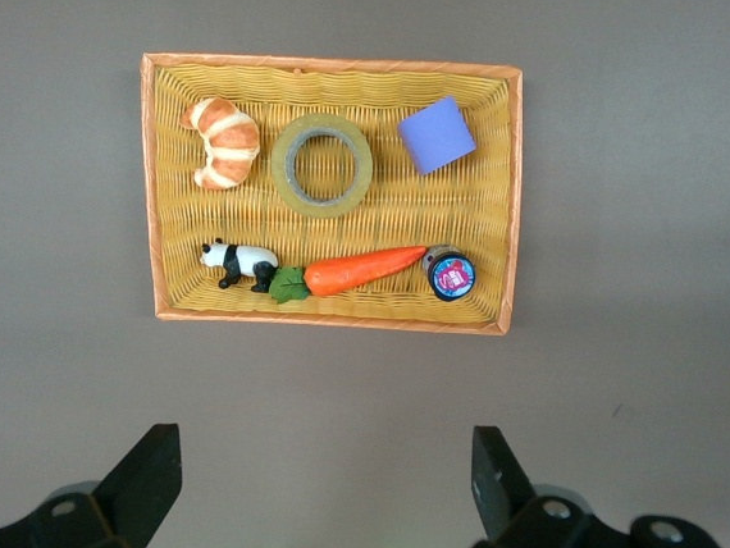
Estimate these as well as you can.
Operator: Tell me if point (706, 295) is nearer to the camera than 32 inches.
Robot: yep
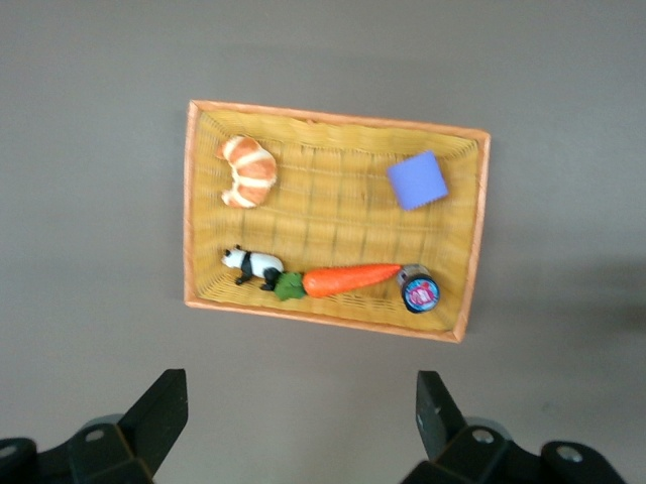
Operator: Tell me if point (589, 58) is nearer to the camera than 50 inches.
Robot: yep
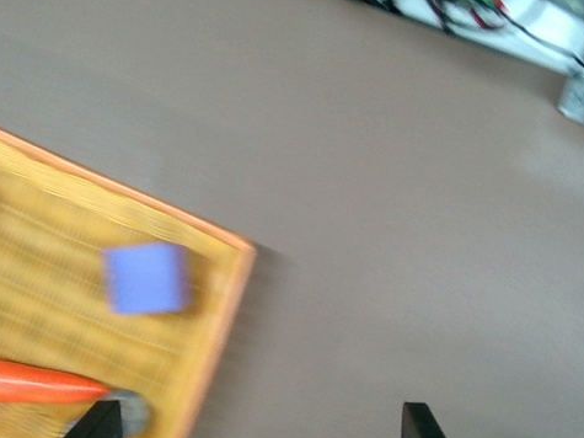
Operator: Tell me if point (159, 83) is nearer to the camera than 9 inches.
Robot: nope
